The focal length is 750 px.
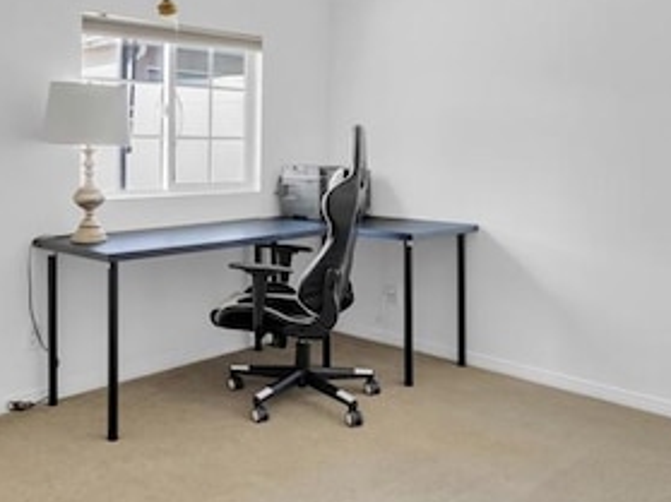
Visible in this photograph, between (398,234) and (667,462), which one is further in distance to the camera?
(398,234)

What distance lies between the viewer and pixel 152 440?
2.91m

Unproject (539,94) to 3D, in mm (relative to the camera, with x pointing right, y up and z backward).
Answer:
(948, 758, -3742)

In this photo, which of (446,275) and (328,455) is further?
(446,275)

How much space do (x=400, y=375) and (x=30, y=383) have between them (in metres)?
1.75

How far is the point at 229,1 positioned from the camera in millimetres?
3835

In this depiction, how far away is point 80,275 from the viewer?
3.28 metres

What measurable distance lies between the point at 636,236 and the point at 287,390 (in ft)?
5.39

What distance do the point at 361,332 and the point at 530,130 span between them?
5.05 ft

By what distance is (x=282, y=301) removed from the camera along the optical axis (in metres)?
3.24

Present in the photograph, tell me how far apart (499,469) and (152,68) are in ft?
7.76

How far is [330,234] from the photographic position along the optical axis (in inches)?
124

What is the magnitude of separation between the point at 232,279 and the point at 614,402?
1.86 m

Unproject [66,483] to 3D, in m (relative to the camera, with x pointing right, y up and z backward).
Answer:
(-0.90, -0.77, -2.50)

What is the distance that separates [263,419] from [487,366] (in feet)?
4.56

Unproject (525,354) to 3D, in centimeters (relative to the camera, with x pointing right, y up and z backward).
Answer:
(88, -47, -397)

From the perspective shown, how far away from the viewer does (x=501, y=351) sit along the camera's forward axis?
13.3 feet

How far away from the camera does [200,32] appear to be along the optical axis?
3758mm

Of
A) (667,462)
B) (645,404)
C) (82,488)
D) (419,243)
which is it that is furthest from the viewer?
(419,243)

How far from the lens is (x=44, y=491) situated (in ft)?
8.00

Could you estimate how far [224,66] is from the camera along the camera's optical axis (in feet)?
13.2

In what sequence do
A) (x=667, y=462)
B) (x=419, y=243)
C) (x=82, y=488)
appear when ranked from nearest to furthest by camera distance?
(x=82, y=488), (x=667, y=462), (x=419, y=243)

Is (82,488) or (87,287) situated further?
(87,287)
